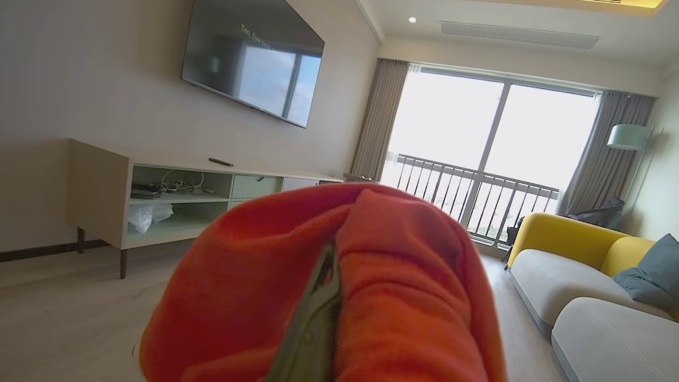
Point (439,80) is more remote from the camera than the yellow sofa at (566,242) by 1.37 metres.
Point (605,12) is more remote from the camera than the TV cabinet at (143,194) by 1.10 metres.
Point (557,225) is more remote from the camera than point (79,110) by 1.14 metres.
